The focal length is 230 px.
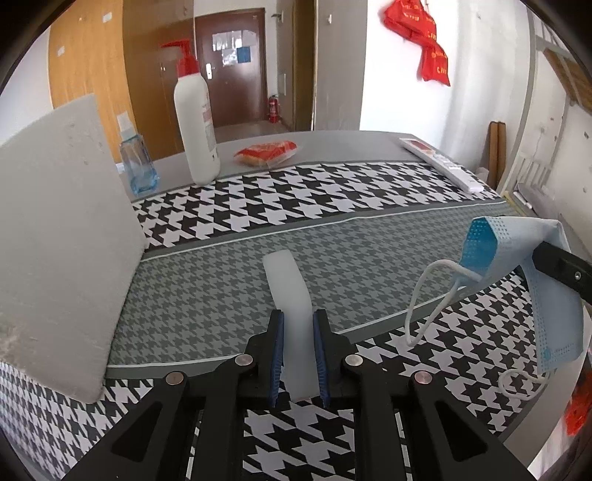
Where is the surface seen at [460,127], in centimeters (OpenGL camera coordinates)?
(124.7, 99.2, -119.6)

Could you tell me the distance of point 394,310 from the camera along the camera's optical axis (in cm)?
14.9

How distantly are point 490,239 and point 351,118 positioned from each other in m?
1.434

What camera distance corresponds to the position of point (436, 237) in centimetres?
20.1

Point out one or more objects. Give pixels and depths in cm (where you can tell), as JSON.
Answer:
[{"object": "white foam strip", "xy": [289, 292], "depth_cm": 13.9}, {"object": "blue face mask", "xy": [537, 281]}, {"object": "houndstooth tablecloth", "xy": [222, 303], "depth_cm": 15.4}]

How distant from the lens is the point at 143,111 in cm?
91.9

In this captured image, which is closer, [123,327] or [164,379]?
[164,379]

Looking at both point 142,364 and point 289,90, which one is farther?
point 289,90

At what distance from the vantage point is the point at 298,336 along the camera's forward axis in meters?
0.122

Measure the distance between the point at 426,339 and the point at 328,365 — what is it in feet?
0.312

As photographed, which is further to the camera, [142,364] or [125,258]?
[125,258]

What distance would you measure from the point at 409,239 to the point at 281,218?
4.95 inches

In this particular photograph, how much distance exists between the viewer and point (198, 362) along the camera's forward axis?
0.124m

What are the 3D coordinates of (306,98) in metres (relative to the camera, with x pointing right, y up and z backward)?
(0.099, 1.805, -2.142)

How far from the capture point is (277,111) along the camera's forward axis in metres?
2.948

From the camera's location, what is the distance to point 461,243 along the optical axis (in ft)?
0.639

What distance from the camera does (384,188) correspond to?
26.1cm

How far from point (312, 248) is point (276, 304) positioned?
2.73 inches
